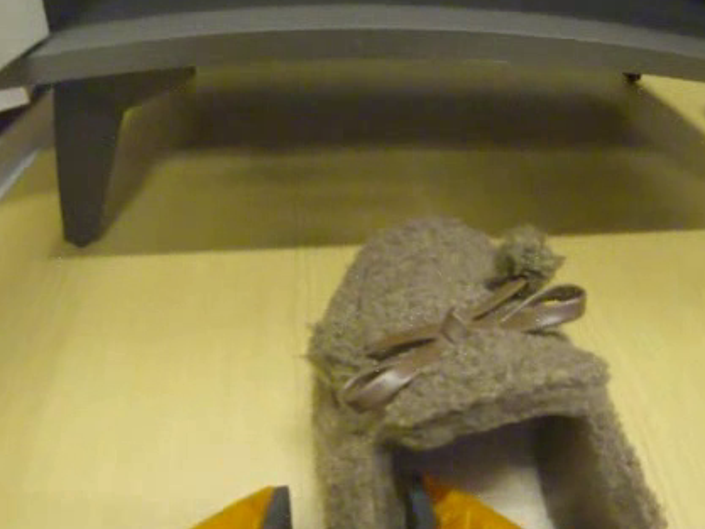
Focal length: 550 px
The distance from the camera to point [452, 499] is 0.128 metres.
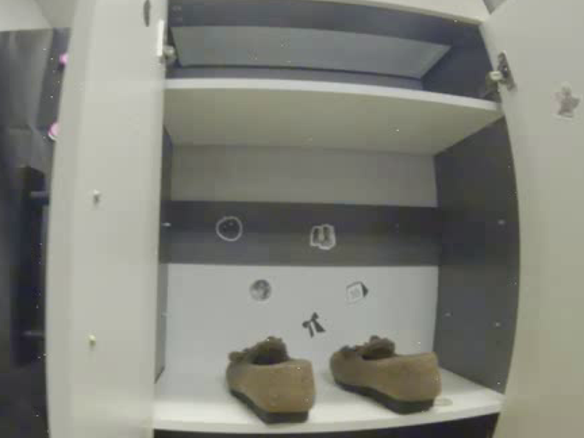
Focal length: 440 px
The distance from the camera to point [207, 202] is 0.729 metres.
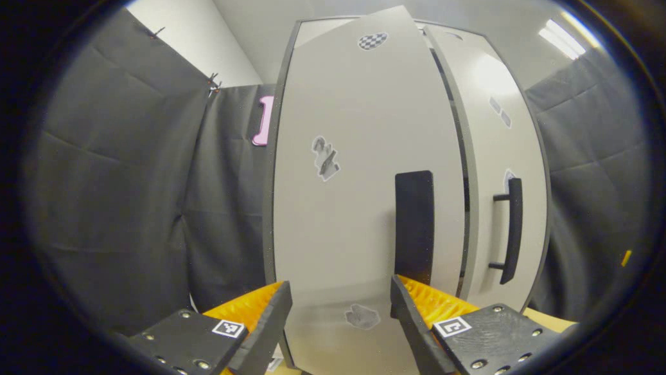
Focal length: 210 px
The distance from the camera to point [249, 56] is 2.039 metres.
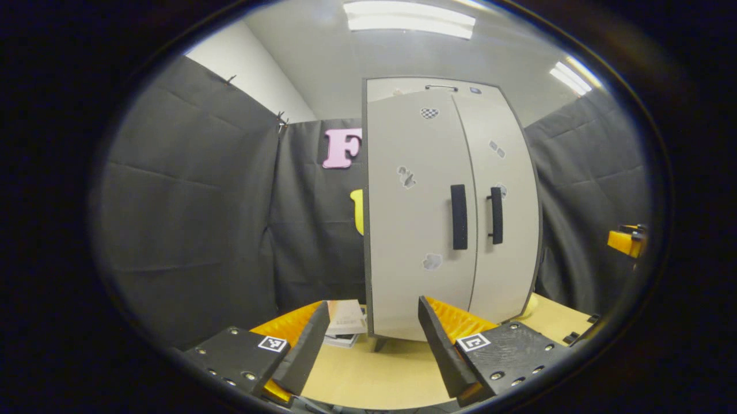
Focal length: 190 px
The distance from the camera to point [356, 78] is 1.905 metres.
